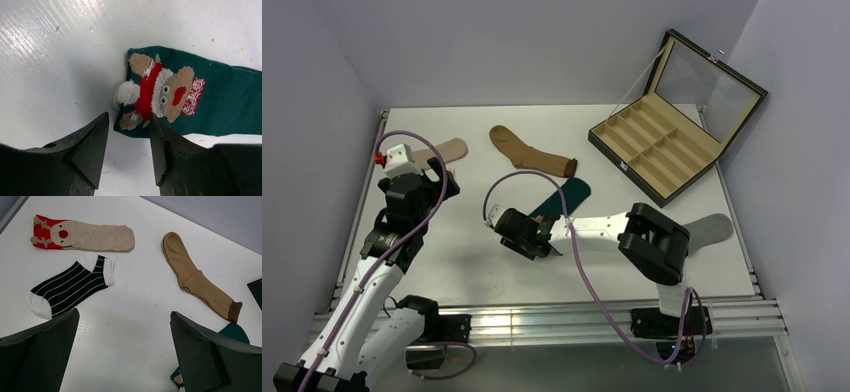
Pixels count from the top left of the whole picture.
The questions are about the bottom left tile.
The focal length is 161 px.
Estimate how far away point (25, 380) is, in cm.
7.6
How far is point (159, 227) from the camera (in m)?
0.49
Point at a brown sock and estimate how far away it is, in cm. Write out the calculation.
Position in the image: (196, 279)
Edges: (162, 243), (237, 322)
Size in pixels = sqrt((237 - 162)**2 + (322 - 243)**2) = 109 px
Real size ~ 30.2 cm
Distance = focal length * real size / size in pixels = 161 * 30.2 / 109 = 44.6 cm
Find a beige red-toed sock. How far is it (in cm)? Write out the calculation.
Position in the image: (86, 234)
Edges: (33, 231), (134, 243)
Size in pixels = sqrt((134 - 33)**2 + (243 - 231)**2) = 102 px
Real size ~ 24.3 cm
Distance = focal length * real size / size in pixels = 161 * 24.3 / 102 = 38.4 cm
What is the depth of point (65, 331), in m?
0.12
